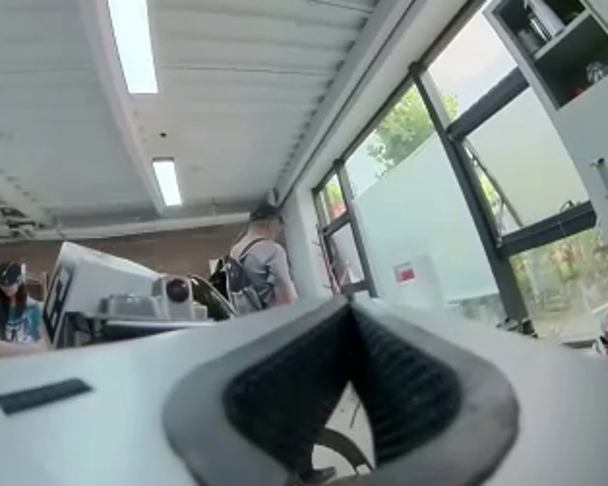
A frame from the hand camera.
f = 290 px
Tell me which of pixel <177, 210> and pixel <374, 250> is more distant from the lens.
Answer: Pixel <177, 210>.
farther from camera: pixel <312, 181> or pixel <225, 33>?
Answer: Pixel <312, 181>.
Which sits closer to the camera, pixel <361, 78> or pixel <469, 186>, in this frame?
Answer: Pixel <469, 186>.
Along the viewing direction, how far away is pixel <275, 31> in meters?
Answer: Roughly 1.78 meters.
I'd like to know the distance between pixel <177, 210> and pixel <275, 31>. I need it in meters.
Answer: Roughly 3.37 meters.
